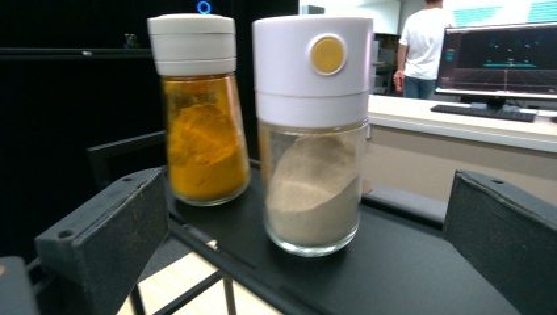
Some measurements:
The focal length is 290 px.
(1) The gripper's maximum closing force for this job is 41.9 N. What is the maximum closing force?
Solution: 41.9 N
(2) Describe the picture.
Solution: Two glass jars with white lids, one holding orange-yellow powder and the other greyish-beige powder, stand on a black surface between dark gripper jaws, with a person and a monitor in the background.
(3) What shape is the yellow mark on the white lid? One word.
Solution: Round
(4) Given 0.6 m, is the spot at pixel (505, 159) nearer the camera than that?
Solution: Nope
